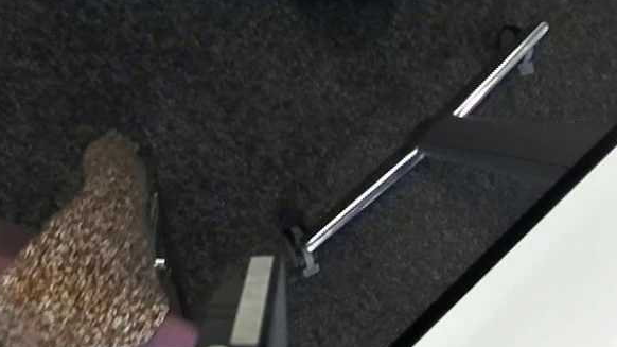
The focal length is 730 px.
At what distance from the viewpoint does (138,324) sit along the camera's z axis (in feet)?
1.51

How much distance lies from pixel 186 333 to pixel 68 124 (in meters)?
0.77

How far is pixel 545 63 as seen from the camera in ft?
4.52

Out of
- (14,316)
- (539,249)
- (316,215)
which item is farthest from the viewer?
(316,215)

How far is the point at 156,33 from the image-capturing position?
3.903 feet

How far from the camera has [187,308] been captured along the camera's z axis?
49.32 inches

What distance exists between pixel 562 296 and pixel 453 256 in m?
0.80

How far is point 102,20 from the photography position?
3.829 feet

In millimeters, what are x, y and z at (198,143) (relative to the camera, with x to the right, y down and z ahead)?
(-183, -49, 1227)

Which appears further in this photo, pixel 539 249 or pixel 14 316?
pixel 539 249

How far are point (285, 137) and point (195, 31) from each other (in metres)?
0.23

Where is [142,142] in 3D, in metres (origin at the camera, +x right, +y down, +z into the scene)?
(-0.271, -0.050, 1.203)

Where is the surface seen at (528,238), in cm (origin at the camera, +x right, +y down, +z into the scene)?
(17.4, 5.1, 56.6)

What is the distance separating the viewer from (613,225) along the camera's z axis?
58.5 cm

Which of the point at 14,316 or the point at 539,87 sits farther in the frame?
the point at 539,87

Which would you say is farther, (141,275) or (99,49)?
(99,49)

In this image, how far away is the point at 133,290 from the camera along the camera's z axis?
0.46 m

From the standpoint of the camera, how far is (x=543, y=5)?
53.64 inches

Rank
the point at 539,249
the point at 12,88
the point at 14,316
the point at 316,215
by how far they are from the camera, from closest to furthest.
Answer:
the point at 14,316, the point at 539,249, the point at 12,88, the point at 316,215

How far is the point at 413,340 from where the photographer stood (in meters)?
0.55

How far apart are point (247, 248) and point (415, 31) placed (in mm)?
489

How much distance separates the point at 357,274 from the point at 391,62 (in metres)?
0.39

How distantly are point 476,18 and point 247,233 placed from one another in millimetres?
573
